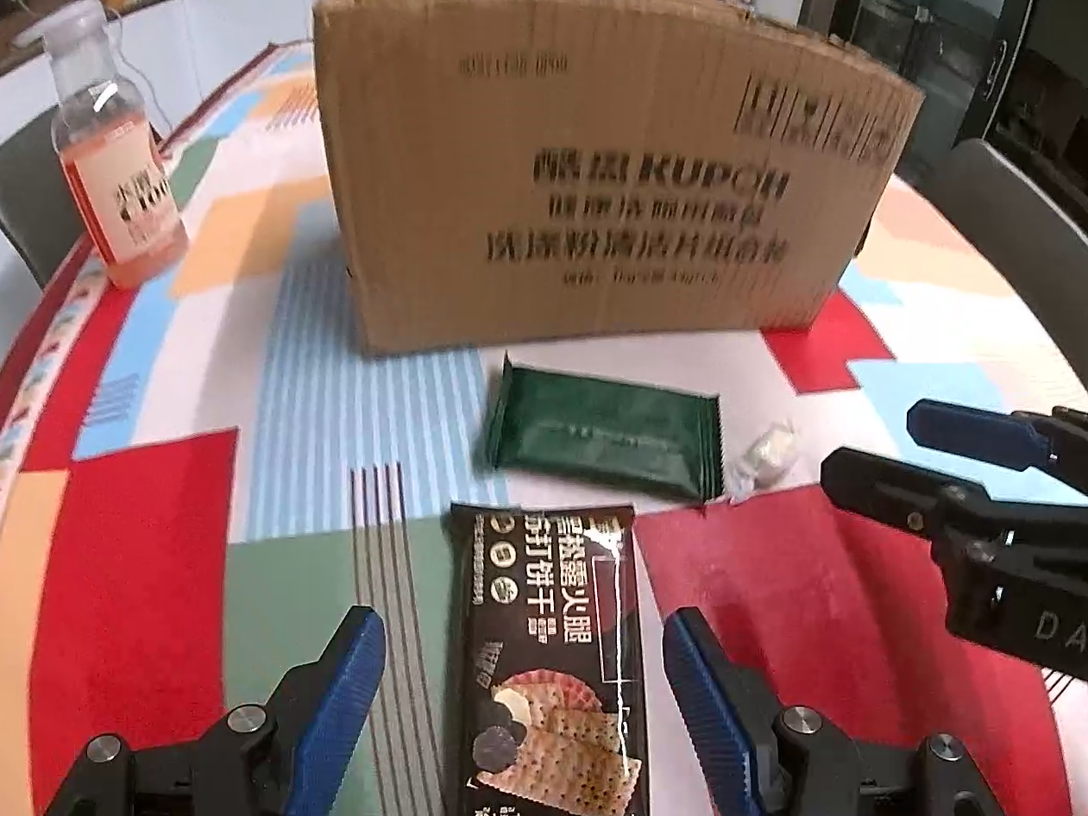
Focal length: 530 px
> how big is the dark green packet near (604, 438) lengthwise
Use a full sentence.
Physically, the dark green packet near (604, 438) is about 9.3 cm in length.
> Tell me how far into the scene the open cardboard box near (600, 179) sits, measured from the camera. Use a full sentence.
The open cardboard box near (600, 179) sits 16.4 cm from the camera.
> What's the camera's distance to the small white wrapped candy near (768, 455)? Use a full sentence.
From where the picture was taken, the small white wrapped candy near (768, 455) is about 20.5 cm away.
> Out of the black cracker packet near (552, 693) and the dark green packet near (604, 438), which is closer in? Use a full sentence.
Comparing the black cracker packet near (552, 693) and the dark green packet near (604, 438), the smaller distance from the camera belongs to the black cracker packet.
> How far does the table near (125, 585) lie from the point of view of this shot? Use a full sentence.
The range from the camera to the table near (125, 585) is 16.1 cm.
